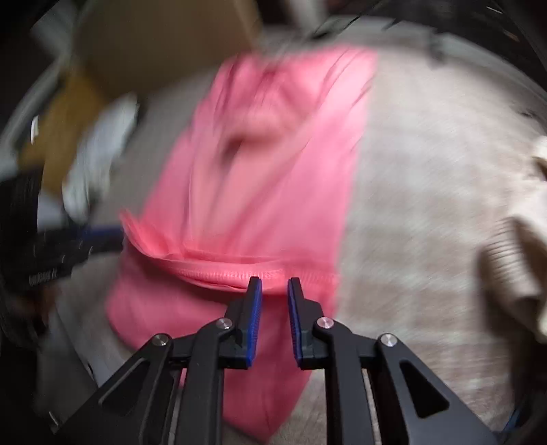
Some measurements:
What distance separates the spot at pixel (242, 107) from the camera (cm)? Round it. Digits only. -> 23
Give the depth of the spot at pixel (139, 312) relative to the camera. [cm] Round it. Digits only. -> 17
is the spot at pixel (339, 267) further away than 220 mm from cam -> No
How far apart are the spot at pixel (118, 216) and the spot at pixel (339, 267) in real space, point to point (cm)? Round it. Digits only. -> 32
